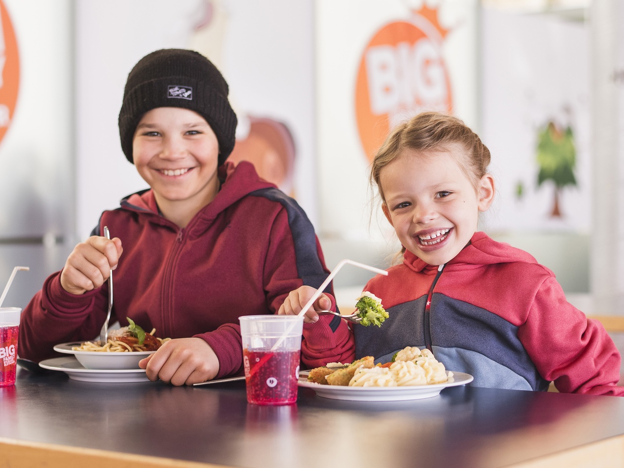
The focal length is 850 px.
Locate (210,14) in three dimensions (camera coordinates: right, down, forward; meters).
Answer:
(-0.50, -1.09, 4.22)

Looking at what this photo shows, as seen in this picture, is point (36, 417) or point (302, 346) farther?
point (302, 346)

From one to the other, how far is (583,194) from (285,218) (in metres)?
6.47

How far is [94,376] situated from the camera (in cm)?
133

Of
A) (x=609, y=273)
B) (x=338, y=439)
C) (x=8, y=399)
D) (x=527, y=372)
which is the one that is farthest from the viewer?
(x=609, y=273)

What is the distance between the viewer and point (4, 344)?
1.29m

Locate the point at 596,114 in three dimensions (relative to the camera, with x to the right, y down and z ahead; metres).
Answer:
(1.46, -0.61, 4.30)

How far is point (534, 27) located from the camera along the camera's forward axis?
705cm

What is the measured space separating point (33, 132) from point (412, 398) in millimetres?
2707

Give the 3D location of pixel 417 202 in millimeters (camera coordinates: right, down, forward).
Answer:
(196, -58, 1566)

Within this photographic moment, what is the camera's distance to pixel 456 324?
1531mm

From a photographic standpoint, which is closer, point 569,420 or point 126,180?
point 569,420

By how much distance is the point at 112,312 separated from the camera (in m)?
1.79

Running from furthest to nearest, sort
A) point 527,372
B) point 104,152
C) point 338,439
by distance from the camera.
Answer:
point 104,152
point 527,372
point 338,439

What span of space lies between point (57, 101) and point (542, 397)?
2837 mm

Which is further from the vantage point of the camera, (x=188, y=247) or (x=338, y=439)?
(x=188, y=247)

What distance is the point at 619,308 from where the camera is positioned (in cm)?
310

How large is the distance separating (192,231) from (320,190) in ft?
10.9

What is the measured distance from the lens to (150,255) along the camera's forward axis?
1747mm

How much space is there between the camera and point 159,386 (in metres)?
1.27

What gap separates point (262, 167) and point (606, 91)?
71.1 inches

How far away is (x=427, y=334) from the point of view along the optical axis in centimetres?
155

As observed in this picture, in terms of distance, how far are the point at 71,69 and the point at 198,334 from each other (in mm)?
2363
